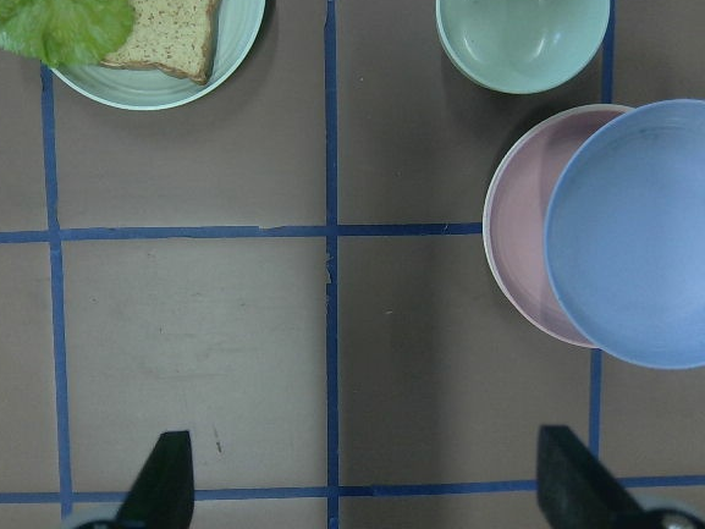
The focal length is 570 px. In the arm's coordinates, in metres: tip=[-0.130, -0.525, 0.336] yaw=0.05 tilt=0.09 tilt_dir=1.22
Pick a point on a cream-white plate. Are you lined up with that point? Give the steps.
Cream-white plate: pixel (127, 89)
Where the gripper would land: (321, 289)
Offset right in the picture ≈ -0.161 m
Offset up in the picture ≈ 0.174 m
Picture right, in the arm's axes = (cos(yaw), sin(yaw)) = (cos(0.05), sin(0.05)) = (0.999, 0.050)
Picture up, in the arm's axes = (-sin(yaw), cos(yaw)) = (-0.050, 0.999)
Move = offset right × picture right + offset up × picture up = -0.161 × (0.999, 0.050) + 0.174 × (-0.050, 0.999) = (-0.170, 0.166) m
Target = tip + move = (-0.130, -0.525) + (-0.170, 0.166) = (-0.300, -0.359) m
Distance to move = √((-0.170)² + 0.166²) = 0.238 m
Lined up (within 0.02 m)? 0.238 ≥ 0.02, so no
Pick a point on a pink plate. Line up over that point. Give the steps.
Pink plate: pixel (532, 165)
Where the gripper would land: (321, 289)
Offset right in the picture ≈ 0.184 m
Offset up in the picture ≈ 0.106 m
Picture right, in the arm's axes = (cos(yaw), sin(yaw)) = (cos(0.05), sin(0.05)) = (0.999, 0.050)
Picture up, in the arm's axes = (-sin(yaw), cos(yaw)) = (-0.050, 0.999)
Move = offset right × picture right + offset up × picture up = 0.184 × (0.999, 0.050) + 0.106 × (-0.050, 0.999) = (0.179, 0.115) m
Target = tip + move = (-0.130, -0.525) + (0.179, 0.115) = (0.049, -0.410) m
Distance to move = √(0.179² + 0.115²) = 0.213 m
Lined up already (within 0.02 m)? 0.213 ≥ 0.02, so no
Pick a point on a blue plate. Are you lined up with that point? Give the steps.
Blue plate: pixel (624, 222)
Where the gripper would land: (321, 289)
Offset right in the picture ≈ 0.268 m
Offset up in the picture ≈ 0.055 m
Picture right, in the arm's axes = (cos(yaw), sin(yaw)) = (cos(0.05), sin(0.05)) = (0.999, 0.050)
Picture up, in the arm's axes = (-sin(yaw), cos(yaw)) = (-0.050, 0.999)
Move = offset right × picture right + offset up × picture up = 0.268 × (0.999, 0.050) + 0.055 × (-0.050, 0.999) = (0.265, 0.068) m
Target = tip + move = (-0.130, -0.525) + (0.265, 0.068) = (0.135, -0.457) m
Distance to move = √(0.265² + 0.068²) = 0.274 m
Lined up (within 0.02 m)? 0.274 ≥ 0.02, so no
